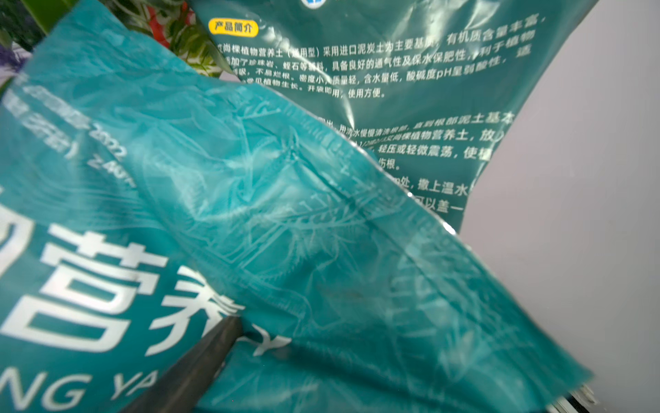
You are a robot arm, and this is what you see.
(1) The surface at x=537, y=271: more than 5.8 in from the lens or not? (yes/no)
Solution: yes
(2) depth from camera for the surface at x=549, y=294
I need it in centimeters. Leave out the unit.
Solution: 26.2
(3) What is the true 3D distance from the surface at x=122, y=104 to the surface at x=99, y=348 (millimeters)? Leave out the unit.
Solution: 77
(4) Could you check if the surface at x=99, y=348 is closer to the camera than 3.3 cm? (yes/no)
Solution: no
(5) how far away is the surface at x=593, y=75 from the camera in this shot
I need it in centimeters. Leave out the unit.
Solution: 19.1
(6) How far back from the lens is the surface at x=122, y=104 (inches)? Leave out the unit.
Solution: 2.9
